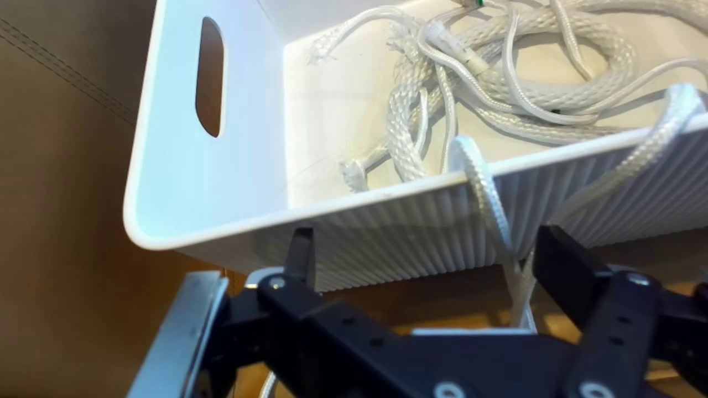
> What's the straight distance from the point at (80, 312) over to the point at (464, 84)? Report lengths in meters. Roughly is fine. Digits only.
0.31
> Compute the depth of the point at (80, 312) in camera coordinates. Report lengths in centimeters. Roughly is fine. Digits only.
21
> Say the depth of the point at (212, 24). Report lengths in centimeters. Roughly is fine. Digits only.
30
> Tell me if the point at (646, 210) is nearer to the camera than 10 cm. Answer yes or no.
No.
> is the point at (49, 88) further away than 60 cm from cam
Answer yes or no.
No.
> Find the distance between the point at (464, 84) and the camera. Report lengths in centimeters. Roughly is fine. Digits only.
34
